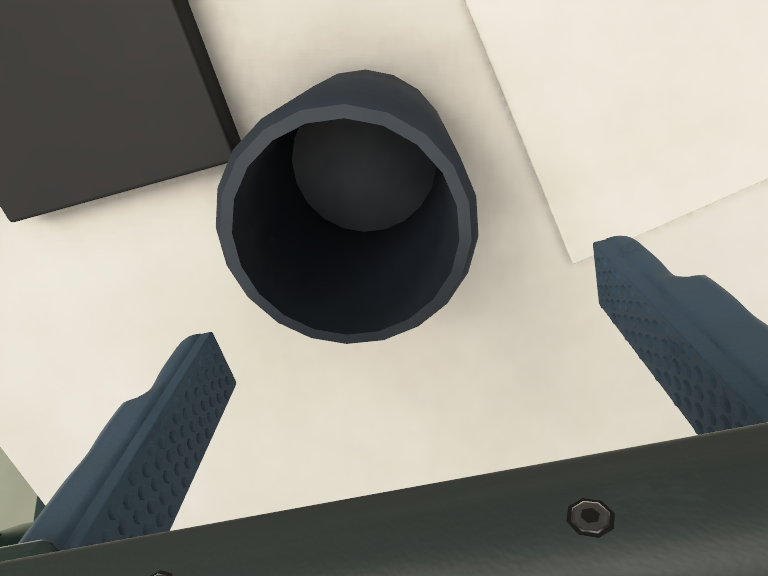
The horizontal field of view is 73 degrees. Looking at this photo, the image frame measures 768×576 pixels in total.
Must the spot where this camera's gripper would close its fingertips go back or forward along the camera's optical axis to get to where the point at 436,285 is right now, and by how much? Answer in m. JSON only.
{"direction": "forward", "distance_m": 0.035}

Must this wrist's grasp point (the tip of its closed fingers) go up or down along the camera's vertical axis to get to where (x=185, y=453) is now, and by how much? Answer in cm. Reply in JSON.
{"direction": "down", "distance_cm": 3.2}

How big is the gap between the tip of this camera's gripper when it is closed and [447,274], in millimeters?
36

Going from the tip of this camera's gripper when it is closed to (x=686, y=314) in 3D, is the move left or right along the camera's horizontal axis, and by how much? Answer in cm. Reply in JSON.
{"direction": "right", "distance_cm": 5.3}

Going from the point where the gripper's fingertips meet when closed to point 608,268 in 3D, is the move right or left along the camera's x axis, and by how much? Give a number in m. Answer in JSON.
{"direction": "right", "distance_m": 0.052}

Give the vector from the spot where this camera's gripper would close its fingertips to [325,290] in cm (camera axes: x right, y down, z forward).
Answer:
(-3.0, -0.8, 6.6)

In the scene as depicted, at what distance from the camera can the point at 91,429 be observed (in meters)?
0.363

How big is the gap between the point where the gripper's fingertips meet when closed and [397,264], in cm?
8.6

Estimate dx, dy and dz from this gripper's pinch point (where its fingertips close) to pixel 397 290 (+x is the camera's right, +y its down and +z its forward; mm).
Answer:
(0, -8, 60)

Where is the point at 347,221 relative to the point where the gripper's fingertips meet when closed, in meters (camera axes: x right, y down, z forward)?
(-0.025, -0.045, 0.134)

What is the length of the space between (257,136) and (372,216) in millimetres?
130

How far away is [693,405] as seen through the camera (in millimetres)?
97

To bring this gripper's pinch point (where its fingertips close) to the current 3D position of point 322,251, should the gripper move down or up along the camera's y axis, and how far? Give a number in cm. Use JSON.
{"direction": "up", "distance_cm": 2.6}

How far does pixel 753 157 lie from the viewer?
26.8cm

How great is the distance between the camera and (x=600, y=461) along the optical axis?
6.0 cm

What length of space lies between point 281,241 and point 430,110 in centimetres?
8.3

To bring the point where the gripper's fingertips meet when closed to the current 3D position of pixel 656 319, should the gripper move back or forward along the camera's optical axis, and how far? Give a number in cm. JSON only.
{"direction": "back", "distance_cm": 4.5}

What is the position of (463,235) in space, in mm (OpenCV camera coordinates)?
(26, -17, 172)

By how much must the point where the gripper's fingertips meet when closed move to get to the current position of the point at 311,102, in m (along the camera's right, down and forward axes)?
(-0.027, -0.065, 0.005)

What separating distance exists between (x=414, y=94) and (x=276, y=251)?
89mm
